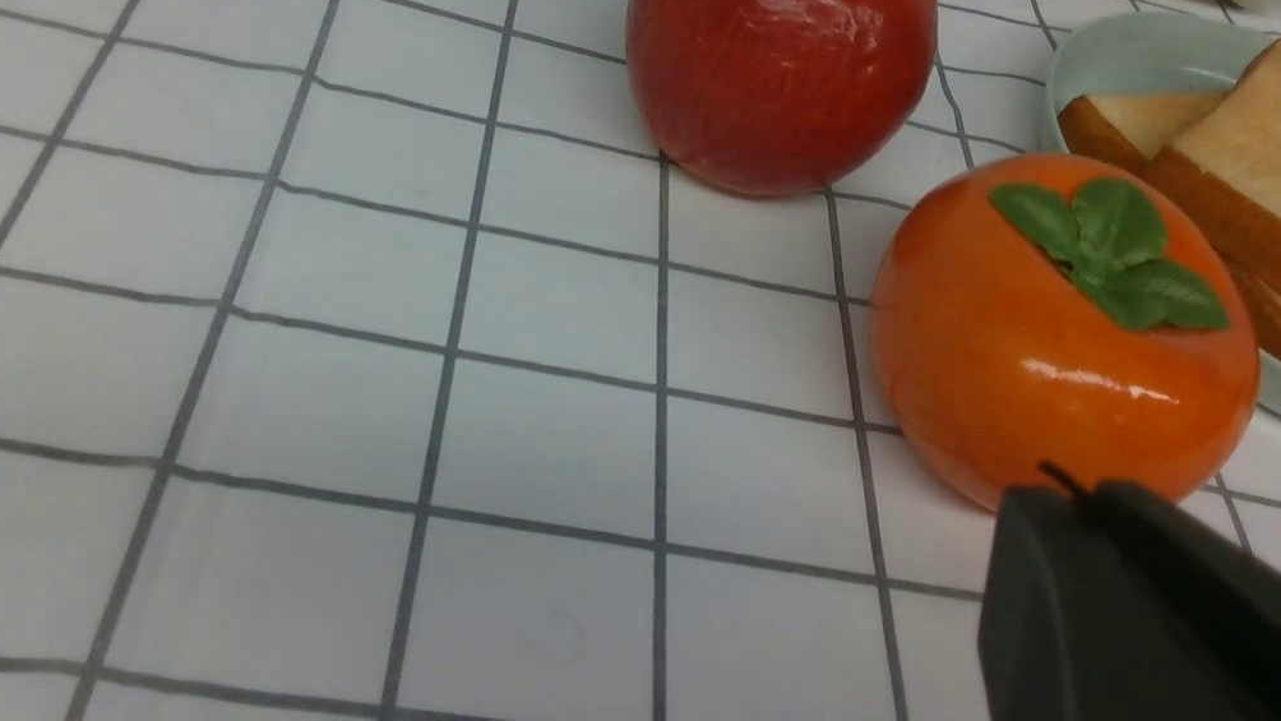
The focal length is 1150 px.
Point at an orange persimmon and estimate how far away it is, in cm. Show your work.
Pixel: (1058, 340)
Edge pixels: (875, 341), (1249, 318)
Apparent size = sqrt((1249 - 875)^2 + (341 - 318)^2) = 375 px
Physical size: about 7.8 cm
Depth = focal length * physical size / apparent size = 1150 * 7.8 / 375 = 23.9 cm
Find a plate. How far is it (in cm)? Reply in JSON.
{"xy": [1129, 52], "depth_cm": 40.1}
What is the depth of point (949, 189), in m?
0.252
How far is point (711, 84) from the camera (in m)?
0.268
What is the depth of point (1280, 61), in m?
0.369
